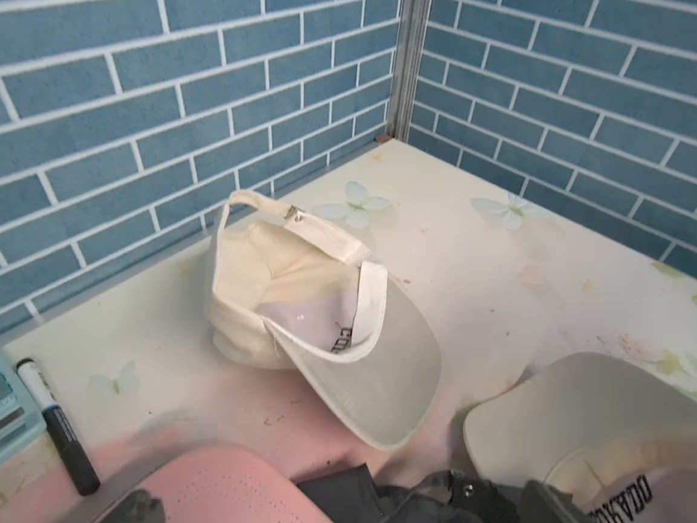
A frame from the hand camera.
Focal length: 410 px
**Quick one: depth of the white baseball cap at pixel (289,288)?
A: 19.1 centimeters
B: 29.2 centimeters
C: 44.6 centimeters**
C

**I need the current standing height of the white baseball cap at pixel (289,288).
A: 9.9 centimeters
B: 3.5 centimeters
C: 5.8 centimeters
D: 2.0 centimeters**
A

